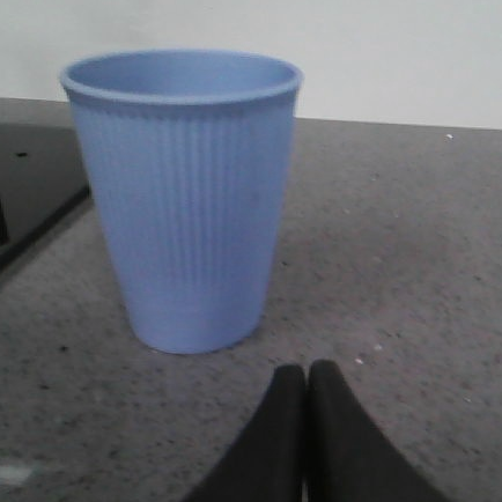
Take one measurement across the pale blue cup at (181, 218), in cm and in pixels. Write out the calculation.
True span ≈ 12.9 cm
Edges: (181, 50), (181, 353)
Apparent span = 353 - 50 = 303 px
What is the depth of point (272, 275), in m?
0.288
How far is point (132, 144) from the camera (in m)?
0.178
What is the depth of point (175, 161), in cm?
18.2
